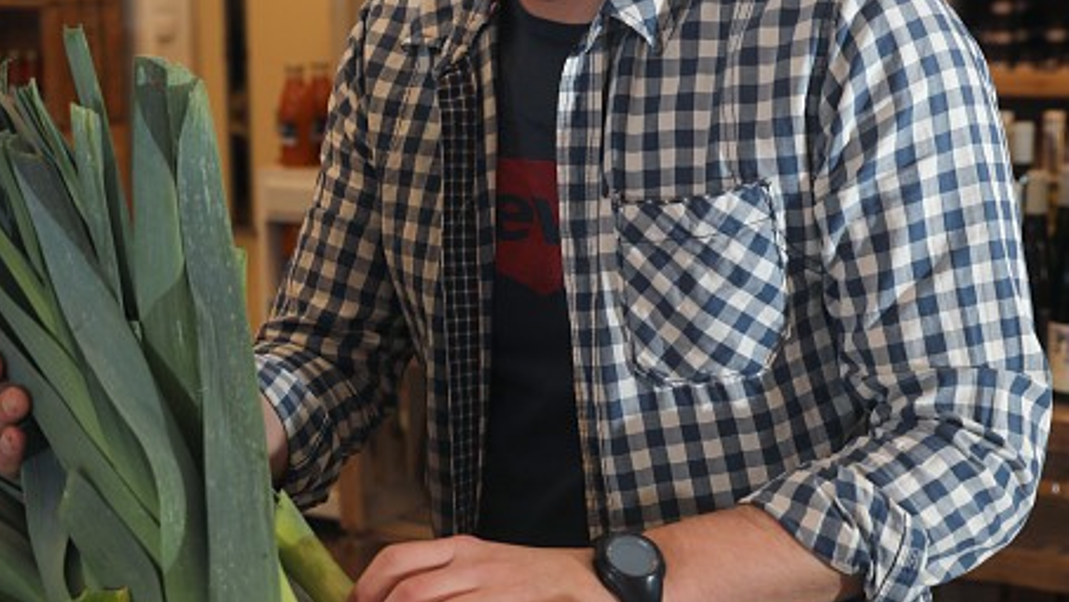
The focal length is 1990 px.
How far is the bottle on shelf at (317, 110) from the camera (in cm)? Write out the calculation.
Edge pixels: (320, 65), (316, 166)
Actual size ~ 27.8 cm
Size in the image = sqrt((320 - 316)**2 + (166 - 65)**2) = 101 px
Distance from the camera = focal length * actual size / size in the image = 1990 * 27.8 / 101 = 547.7 cm
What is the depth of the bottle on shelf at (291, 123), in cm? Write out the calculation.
Edge pixels: (292, 67), (292, 167)
Actual size ~ 27.8 cm
Size in the image = 167 - 67 = 100 px
Distance from the camera = focal length * actual size / size in the image = 1990 * 27.8 / 100 = 553.2 cm
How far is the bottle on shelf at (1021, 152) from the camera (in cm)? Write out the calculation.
Edge pixels: (1015, 114), (1022, 182)
Actual size ~ 11.6 cm
Size in the image = sqrt((1022 - 1015)**2 + (182 - 114)**2) = 68 px
Distance from the camera = focal length * actual size / size in the image = 1990 * 11.6 / 68 = 339.5 cm
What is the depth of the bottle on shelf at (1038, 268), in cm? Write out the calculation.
Edge pixels: (1038, 169), (1042, 346)
Actual size ~ 30.0 cm
Size in the image = sqrt((1042 - 1038)**2 + (346 - 169)**2) = 177 px
Distance from the camera = focal length * actual size / size in the image = 1990 * 30.0 / 177 = 337.3 cm
